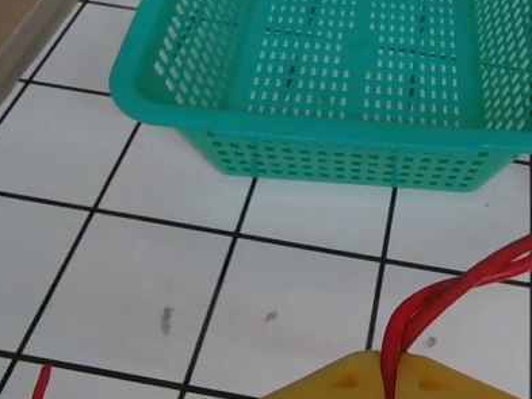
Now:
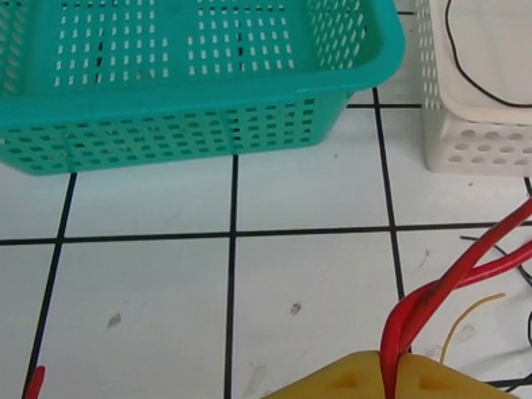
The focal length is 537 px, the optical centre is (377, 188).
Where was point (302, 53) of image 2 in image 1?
[468, 103]
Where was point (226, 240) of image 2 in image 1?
[377, 264]
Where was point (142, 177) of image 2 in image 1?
[311, 192]
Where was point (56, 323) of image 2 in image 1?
[223, 307]
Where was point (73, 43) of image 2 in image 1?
[270, 64]
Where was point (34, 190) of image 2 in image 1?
[223, 186]
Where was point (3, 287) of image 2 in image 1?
[186, 265]
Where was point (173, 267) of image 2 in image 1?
[327, 279]
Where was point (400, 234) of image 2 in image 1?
out of view
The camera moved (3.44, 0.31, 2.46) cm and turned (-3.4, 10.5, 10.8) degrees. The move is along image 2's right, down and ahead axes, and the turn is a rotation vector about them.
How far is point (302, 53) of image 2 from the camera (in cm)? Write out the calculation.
Same point in image 1: (468, 103)
Lens distortion: small
Corrected for the turn = (468, 103) rotated by (3.4, -10.5, -10.8) degrees = (349, 65)
Disparity in x = 349 - 302 = 47 px
Pixels from centre = 349 - 377 = -28 px
Depth = (focal length · move right - pixels from centre · move ahead) / disparity = (537 · 3.44 - (-28) · 2.46) / 47 = (1847.28 - (-68.88)) / 47 = 1916.16 / 47 = 40.8 cm
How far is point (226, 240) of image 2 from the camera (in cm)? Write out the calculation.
Same point in image 1: (377, 264)
Lens distortion: small
Corrected for the turn = (377, 264) rotated by (3.4, -10.5, -10.8) degrees = (290, 241)
Disparity in x = 290 - 226 = 64 px
Pixels from centre = 290 - 377 = -87 px
Depth = (focal length · move right - pixels from centre · move ahead) / disparity = (537 · 3.44 - (-87) · 2.46) / 64 = (1847.28 - (-214.02)) / 64 = 2061.3 / 64 = 32.2 cm
